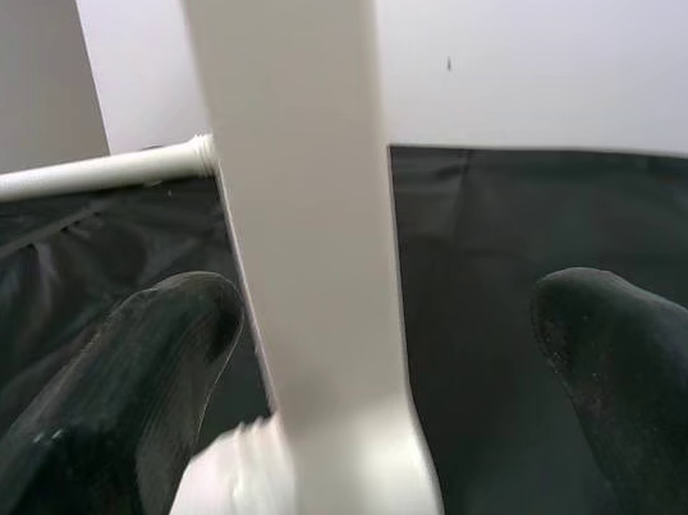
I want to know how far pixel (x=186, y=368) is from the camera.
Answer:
7.5 cm.
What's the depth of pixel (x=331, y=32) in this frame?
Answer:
10.2 cm.
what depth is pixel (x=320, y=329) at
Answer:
13.0 cm.
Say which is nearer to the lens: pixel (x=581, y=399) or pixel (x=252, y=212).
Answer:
Pixel (x=581, y=399).
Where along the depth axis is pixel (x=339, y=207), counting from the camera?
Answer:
11.7 cm.
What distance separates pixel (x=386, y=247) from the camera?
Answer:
12.5 cm.
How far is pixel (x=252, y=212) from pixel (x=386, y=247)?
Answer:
3.3 cm.
